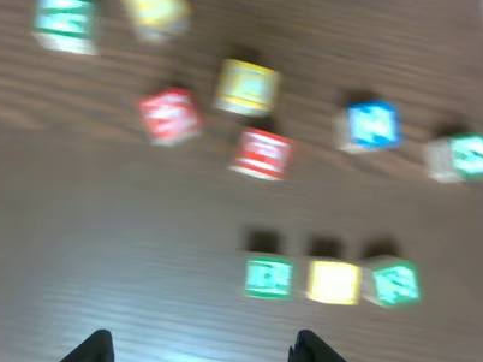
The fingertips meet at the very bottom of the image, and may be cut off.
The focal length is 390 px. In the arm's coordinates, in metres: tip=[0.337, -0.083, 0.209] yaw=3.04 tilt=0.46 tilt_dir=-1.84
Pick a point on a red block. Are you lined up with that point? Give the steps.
Red block: at (262, 160)
Where the gripper would land: (176, 256)
Offset right in the picture ≈ 0.061 m
Offset up in the picture ≈ 0.072 m
Picture right, in the arm's axes = (cos(yaw), sin(yaw)) = (cos(3.04), sin(3.04)) = (-0.995, 0.101)
Picture up, in the arm's axes = (-sin(yaw), cos(yaw)) = (-0.101, -0.995)
Move = offset right × picture right + offset up × picture up = 0.061 × (-0.995, 0.101) + 0.072 × (-0.101, -0.995) = (-0.068, -0.065) m
Goal = tip + move = (0.337, -0.083) + (-0.068, -0.065) = (0.269, -0.148) m
Distance to move = √((-0.068)² + (-0.065)²) = 0.094 m
Lined up (within 0.02 m)? 0.094 ≥ 0.02, so no
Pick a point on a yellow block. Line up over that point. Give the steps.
Yellow block: at (334, 276)
Where the gripper would land: (176, 256)
Offset right in the picture ≈ 0.116 m
Offset up in the picture ≈ -0.012 m
Picture right, in the arm's axes = (cos(yaw), sin(yaw)) = (cos(3.04), sin(3.04)) = (-0.995, 0.101)
Picture up, in the arm's axes = (-sin(yaw), cos(yaw)) = (-0.101, -0.995)
Move = offset right × picture right + offset up × picture up = 0.116 × (-0.995, 0.101) + (-0.012) × (-0.101, -0.995) = (-0.114, 0.024) m
Goal = tip + move = (0.337, -0.083) + (-0.114, 0.024) = (0.223, -0.059) m
Distance to move = √((-0.114)² + 0.024²) = 0.116 m
Already lined up (within 0.02 m)? 0.116 ≥ 0.02, so no
